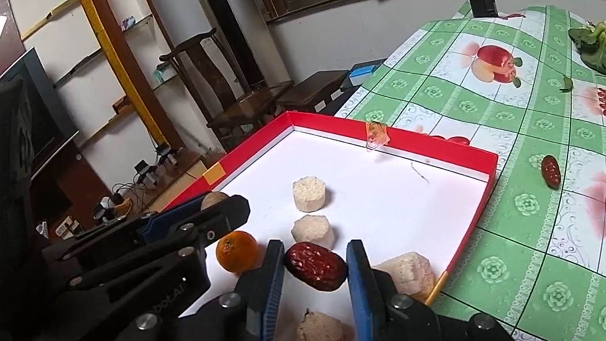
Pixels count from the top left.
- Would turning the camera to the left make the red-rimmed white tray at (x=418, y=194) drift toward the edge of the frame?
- yes
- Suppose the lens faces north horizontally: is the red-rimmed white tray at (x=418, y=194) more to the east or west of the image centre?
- east
